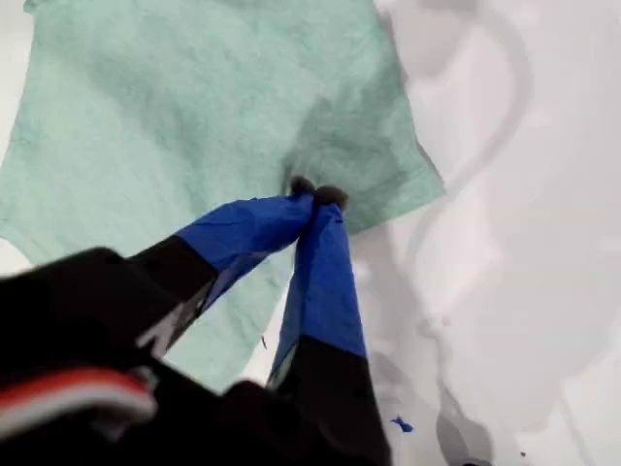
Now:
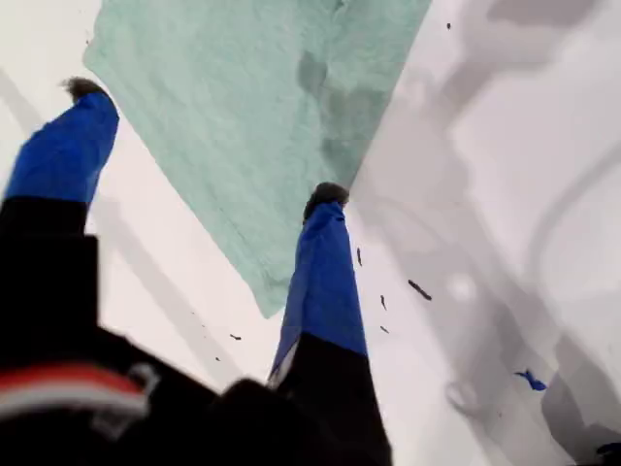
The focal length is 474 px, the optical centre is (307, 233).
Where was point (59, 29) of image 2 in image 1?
out of view
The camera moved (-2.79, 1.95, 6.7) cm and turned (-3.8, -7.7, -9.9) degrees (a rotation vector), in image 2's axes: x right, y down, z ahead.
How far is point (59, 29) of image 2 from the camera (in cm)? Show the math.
Match in image 1: out of view, so can't triangulate
Depth ≈ 38.6 cm
